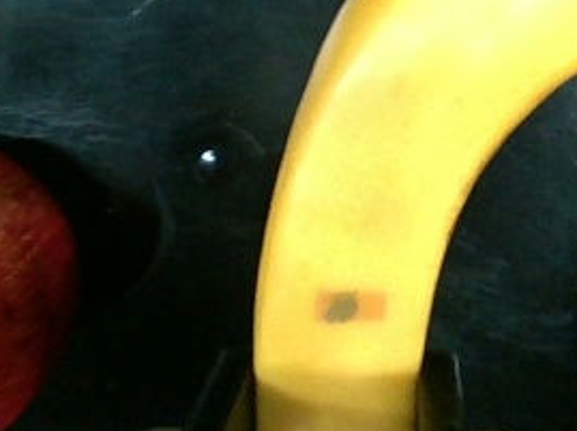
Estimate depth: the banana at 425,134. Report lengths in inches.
5.2in.
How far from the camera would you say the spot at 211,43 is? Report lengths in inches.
8.1in.
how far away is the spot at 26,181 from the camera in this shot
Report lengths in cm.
20.0cm.
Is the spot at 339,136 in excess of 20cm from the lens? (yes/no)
No.
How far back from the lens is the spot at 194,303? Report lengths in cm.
22.4cm.
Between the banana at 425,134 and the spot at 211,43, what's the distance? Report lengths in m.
0.090m.
